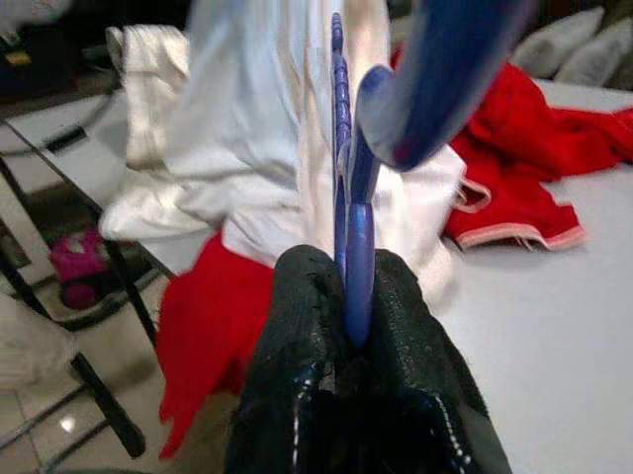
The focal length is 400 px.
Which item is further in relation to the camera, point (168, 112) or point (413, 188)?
point (168, 112)

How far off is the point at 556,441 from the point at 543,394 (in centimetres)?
2.8

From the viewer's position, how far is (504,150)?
1.351 ft

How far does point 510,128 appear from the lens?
39.7cm

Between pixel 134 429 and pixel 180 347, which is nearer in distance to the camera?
pixel 180 347

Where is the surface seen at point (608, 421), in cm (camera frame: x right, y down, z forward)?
(16.0, 10.2, 21.7)

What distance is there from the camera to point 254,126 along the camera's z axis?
0.306 m

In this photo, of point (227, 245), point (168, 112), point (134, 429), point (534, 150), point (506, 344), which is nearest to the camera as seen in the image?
point (506, 344)

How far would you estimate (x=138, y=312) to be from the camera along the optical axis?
1.028 metres

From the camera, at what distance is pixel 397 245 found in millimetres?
263

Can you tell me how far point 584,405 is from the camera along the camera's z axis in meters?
0.225

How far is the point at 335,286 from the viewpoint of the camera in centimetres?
7.3

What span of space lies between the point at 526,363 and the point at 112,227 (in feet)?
1.177

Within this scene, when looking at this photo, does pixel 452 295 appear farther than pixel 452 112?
Yes

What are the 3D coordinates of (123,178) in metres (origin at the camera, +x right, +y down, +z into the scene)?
(-0.203, -0.059, 0.414)

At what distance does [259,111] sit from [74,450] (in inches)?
40.47

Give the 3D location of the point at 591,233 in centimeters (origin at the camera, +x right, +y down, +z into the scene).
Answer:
(24.6, -0.1, 35.3)

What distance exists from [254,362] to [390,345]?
0.021 meters

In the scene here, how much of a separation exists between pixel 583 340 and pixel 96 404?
113.4 centimetres

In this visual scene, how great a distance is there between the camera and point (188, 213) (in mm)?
384

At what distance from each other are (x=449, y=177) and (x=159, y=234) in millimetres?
264

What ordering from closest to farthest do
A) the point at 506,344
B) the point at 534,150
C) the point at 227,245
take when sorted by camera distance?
the point at 506,344
the point at 227,245
the point at 534,150

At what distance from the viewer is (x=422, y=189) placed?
28.5 centimetres
